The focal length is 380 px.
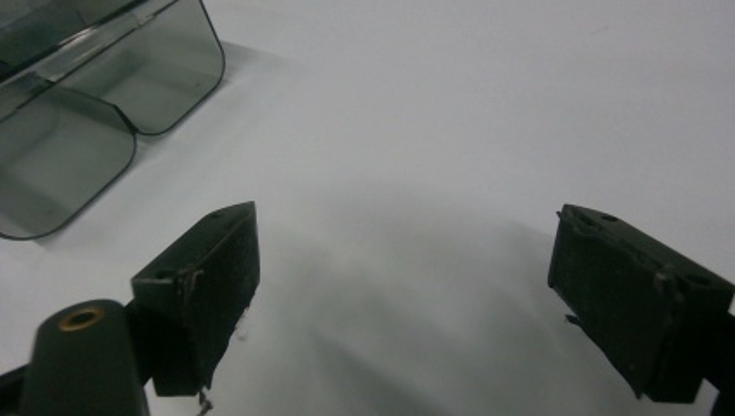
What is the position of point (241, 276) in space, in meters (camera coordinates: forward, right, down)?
(0.084, -0.028, 0.015)

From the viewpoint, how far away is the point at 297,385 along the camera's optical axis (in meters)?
0.11

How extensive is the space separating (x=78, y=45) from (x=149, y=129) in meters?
0.04

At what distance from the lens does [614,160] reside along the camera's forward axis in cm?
14.1

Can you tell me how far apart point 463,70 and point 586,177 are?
79 mm

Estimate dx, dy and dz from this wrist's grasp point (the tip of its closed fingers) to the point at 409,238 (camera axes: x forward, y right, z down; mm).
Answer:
(18, 6, 4)

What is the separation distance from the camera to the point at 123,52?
146mm

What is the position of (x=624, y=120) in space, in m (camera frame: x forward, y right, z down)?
(0.152, 0.105, -0.035)

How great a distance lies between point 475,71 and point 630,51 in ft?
0.24

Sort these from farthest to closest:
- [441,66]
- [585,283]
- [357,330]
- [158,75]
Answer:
[441,66]
[158,75]
[357,330]
[585,283]

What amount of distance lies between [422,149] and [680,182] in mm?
92

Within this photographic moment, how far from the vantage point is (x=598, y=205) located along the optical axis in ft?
0.43

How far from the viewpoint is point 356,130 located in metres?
0.17

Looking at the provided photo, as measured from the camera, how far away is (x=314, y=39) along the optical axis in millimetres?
213

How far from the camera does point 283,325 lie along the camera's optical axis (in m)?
0.12

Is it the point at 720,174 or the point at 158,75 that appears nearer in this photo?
the point at 720,174

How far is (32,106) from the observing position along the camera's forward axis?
12.6 cm

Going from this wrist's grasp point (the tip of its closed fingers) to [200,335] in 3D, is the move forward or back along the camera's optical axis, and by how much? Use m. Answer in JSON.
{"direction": "back", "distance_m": 0.046}

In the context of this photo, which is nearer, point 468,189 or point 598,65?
point 468,189

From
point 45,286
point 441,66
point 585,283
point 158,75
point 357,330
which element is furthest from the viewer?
point 441,66

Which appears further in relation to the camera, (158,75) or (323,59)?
(323,59)

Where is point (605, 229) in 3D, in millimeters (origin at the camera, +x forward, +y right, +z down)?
(78, 50, 5)

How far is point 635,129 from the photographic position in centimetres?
14.8

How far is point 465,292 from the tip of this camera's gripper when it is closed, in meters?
0.03

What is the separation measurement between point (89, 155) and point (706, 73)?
261 millimetres

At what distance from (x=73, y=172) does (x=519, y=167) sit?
6.78 inches

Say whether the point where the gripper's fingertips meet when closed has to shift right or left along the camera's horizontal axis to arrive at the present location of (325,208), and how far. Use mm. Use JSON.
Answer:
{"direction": "left", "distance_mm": 24}
